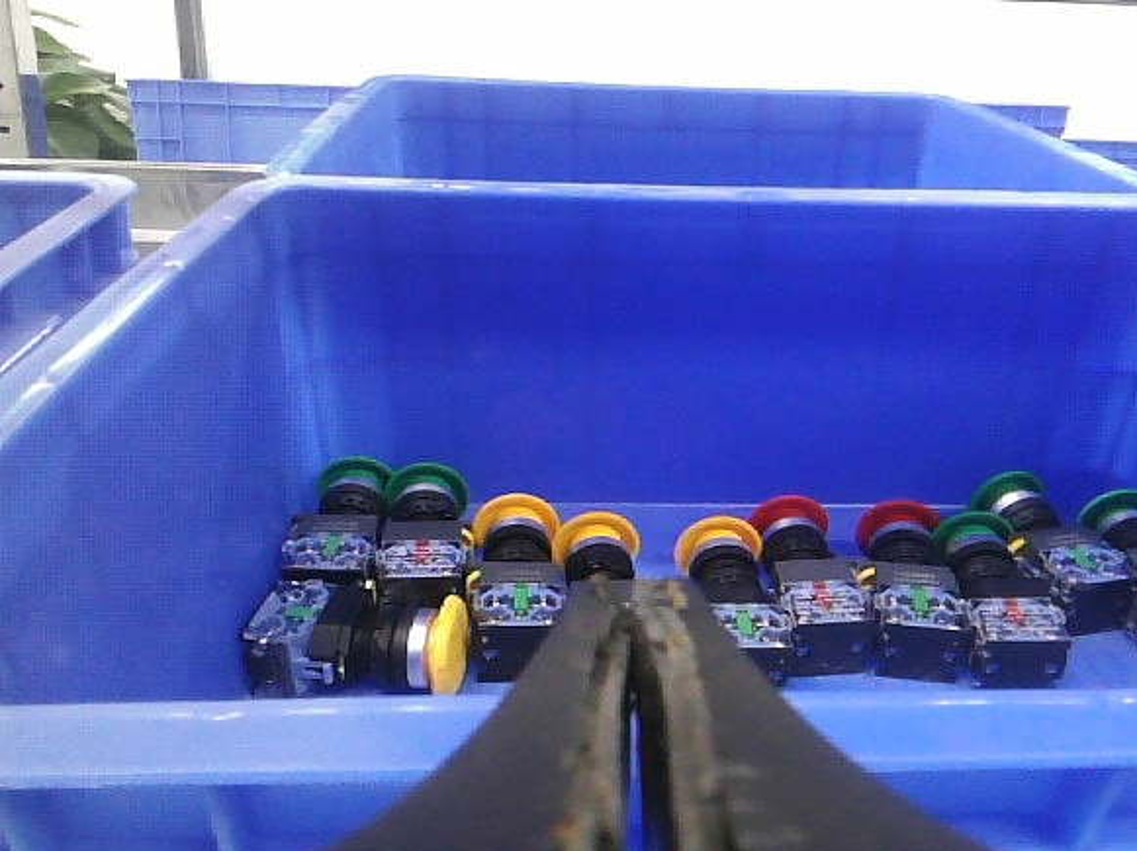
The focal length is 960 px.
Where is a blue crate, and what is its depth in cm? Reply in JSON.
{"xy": [441, 128], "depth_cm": 70.8}
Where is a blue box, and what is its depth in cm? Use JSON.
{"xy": [67, 245], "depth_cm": 33.8}
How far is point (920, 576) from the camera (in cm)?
40.0
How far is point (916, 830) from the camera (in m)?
0.067
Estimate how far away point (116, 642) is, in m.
0.260
